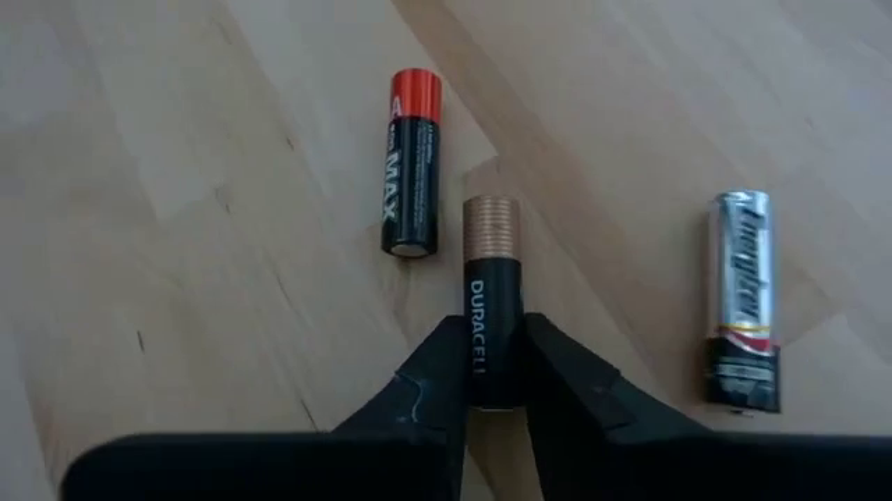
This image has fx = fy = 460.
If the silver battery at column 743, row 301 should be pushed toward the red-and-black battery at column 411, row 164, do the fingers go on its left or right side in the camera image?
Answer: Right
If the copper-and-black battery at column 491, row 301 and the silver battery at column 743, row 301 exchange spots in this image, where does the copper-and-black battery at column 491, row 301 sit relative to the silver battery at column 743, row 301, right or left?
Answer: Right
